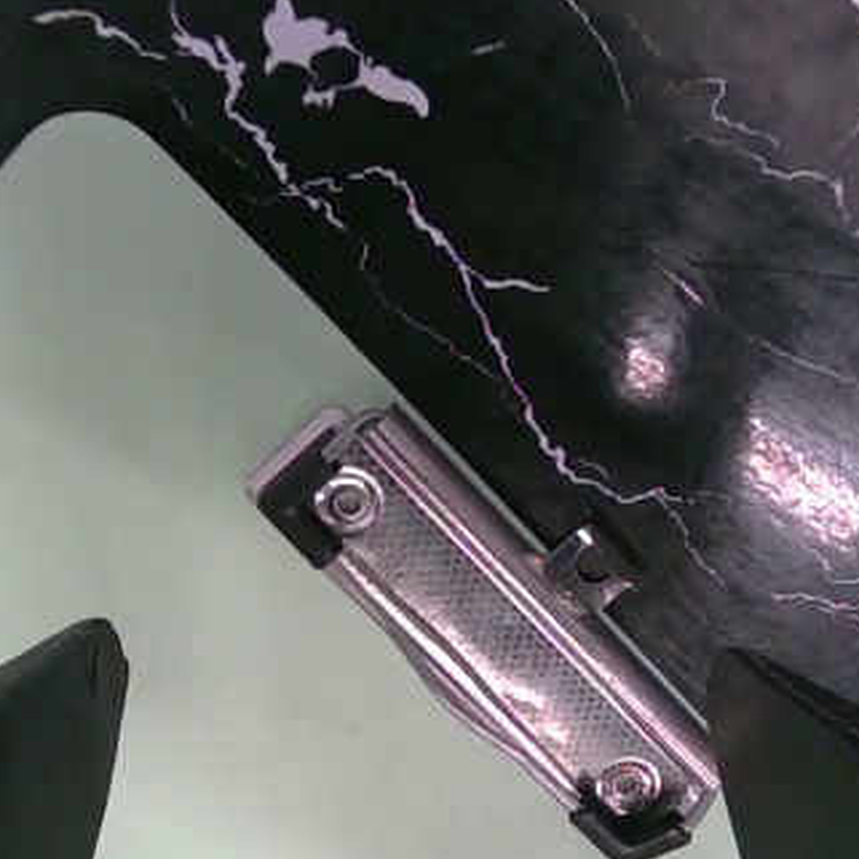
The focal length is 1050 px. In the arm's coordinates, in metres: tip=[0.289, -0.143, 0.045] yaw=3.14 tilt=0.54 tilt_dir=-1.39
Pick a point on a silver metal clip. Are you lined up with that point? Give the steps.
Silver metal clip: at (499, 619)
Going straight down, the gripper lands at: (429, 584)
Offset right in the picture ≈ 0.012 m
Offset up in the picture ≈ -0.006 m
Picture right, in the arm's axes = (cos(yaw), sin(yaw)) = (cos(3.14), sin(3.14)) = (-1.000, 0.002)
Picture up, in the arm's axes = (-sin(yaw), cos(yaw)) = (-0.002, -1.000)
Move = offset right × picture right + offset up × picture up = 0.012 × (-1.000, 0.002) + (-0.006) × (-0.002, -1.000) = (-0.012, 0.006) m
Target = tip + move = (0.289, -0.143) + (-0.012, 0.006) = (0.277, -0.137) m
Length of the move = √((-0.012)² + 0.006²) = 0.013 m
Lined up (within 0.02 m)? 0.013 < 0.02, so yes
